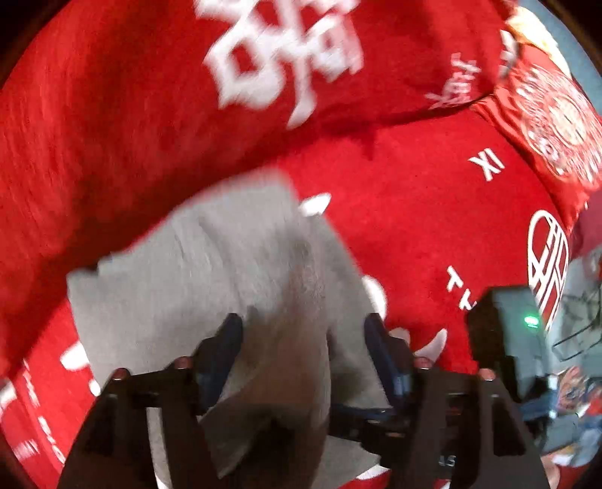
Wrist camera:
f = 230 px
The surface at [195, 397] is how far from the surface at [290, 114]?
=> 242 millimeters
Which is farther away in this picture, the surface at [354, 202] or the surface at [251, 237]?
=> The surface at [354, 202]
How far is the surface at [251, 237] located from the surface at [462, 231]?
=> 280 millimeters
Let me know the depth of the surface at [462, 231].
=> 269 millimeters
